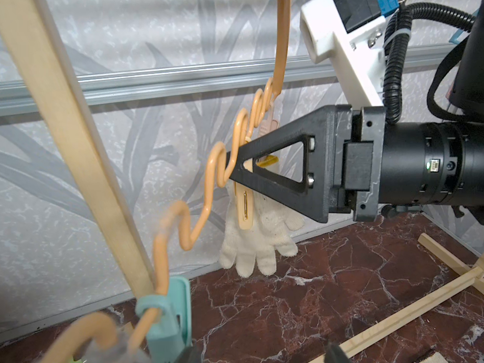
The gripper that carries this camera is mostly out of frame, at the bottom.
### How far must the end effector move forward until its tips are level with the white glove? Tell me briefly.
Approximately 0.124 meters.

